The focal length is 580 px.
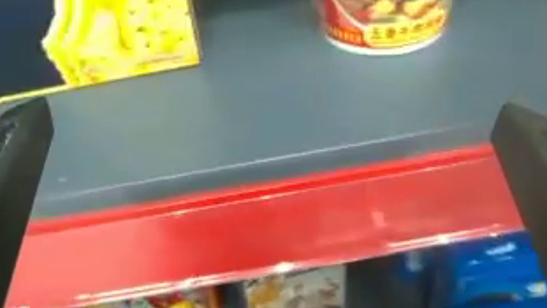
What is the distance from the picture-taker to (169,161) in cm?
23.6

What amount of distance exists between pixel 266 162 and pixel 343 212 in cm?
3.7

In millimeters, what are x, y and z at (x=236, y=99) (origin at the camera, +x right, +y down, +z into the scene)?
(-17, -25, 265)

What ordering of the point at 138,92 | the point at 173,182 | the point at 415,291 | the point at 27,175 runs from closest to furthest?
the point at 27,175 < the point at 173,182 < the point at 138,92 < the point at 415,291

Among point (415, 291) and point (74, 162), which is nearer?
point (74, 162)

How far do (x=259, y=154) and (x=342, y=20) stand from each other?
84mm

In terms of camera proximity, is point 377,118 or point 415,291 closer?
point 377,118

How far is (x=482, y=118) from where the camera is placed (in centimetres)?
24.4

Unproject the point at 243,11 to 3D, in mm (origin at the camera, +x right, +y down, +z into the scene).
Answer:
(-17, -79, 321)

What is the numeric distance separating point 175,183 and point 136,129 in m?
0.039

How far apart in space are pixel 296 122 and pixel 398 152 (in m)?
0.044

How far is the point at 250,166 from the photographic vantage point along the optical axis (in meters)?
0.231

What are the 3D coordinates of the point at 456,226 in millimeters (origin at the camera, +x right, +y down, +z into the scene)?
(75, 30, 246)

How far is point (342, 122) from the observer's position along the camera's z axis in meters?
0.248

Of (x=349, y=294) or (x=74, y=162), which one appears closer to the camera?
(x=74, y=162)

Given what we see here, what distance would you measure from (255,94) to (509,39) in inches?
4.99

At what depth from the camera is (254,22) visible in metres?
0.312

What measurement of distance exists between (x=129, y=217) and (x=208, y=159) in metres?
0.039

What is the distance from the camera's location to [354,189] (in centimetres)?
23.4

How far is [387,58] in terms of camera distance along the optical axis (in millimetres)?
281

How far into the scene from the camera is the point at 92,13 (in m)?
0.252

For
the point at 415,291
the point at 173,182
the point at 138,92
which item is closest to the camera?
the point at 173,182

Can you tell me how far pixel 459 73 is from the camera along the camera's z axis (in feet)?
0.889
